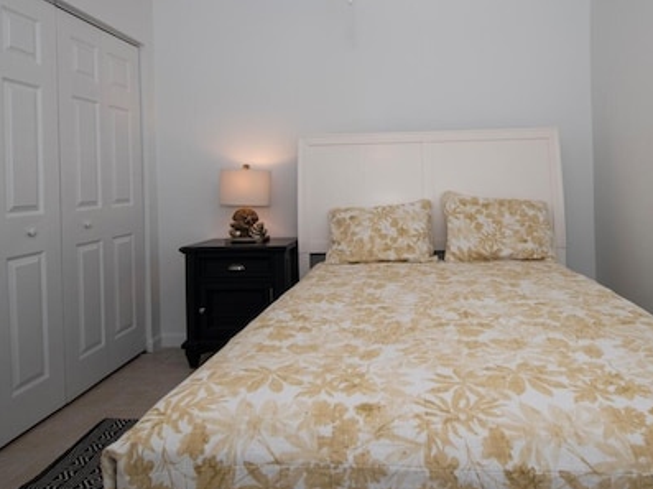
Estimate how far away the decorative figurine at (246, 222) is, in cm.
301.2
